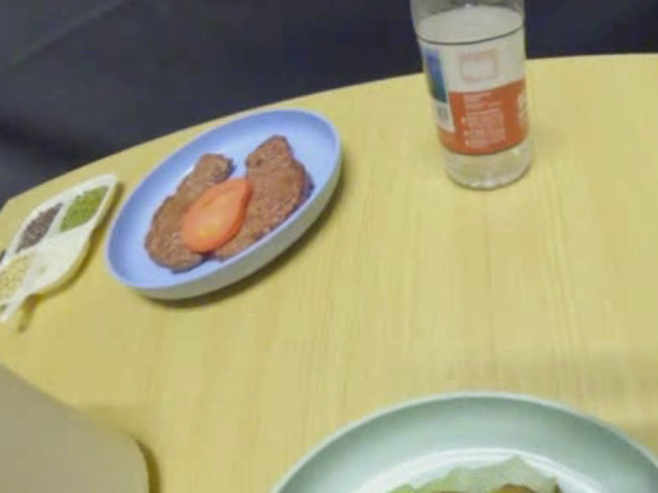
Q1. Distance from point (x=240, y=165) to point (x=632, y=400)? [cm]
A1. 39 centimetres

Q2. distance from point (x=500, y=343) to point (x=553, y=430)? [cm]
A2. 7 centimetres

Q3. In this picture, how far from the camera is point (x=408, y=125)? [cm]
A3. 46 centimetres

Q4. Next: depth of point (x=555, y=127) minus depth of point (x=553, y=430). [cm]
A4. 20 centimetres

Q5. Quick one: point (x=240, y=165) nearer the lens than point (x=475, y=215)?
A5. no

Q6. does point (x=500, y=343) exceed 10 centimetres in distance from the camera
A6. yes

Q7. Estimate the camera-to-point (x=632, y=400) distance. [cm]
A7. 21 centimetres

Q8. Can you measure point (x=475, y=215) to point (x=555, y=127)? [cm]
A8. 13 centimetres

